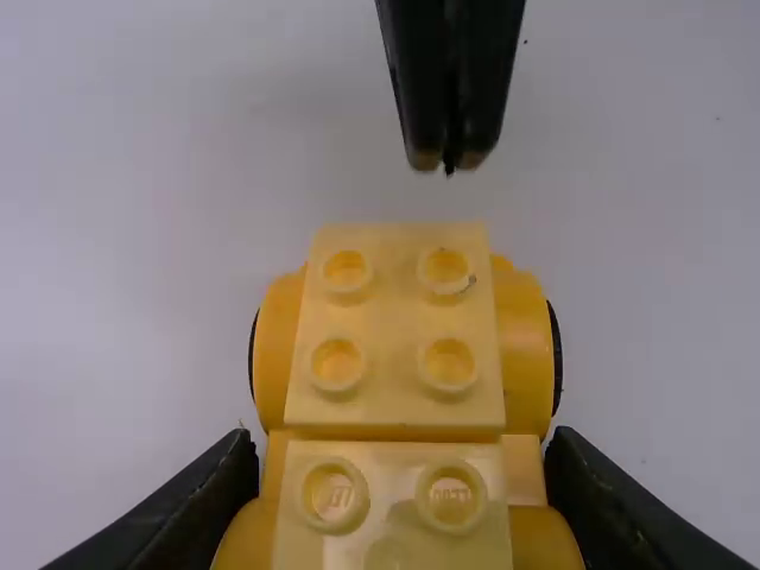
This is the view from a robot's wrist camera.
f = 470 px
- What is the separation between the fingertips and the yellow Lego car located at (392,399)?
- 34 millimeters
